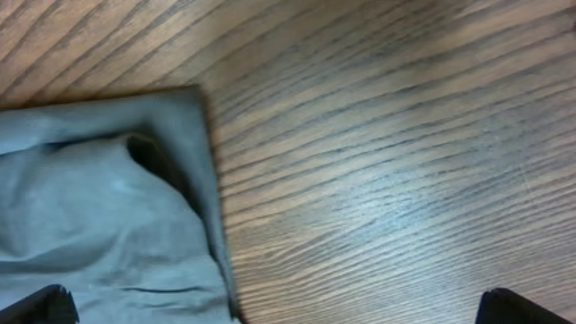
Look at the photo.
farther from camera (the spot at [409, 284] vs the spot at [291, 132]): spot at [409, 284]
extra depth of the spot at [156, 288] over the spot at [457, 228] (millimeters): 37
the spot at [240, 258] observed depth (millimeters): 227
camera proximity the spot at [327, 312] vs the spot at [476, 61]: spot at [476, 61]
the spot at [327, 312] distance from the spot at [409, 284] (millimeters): 49
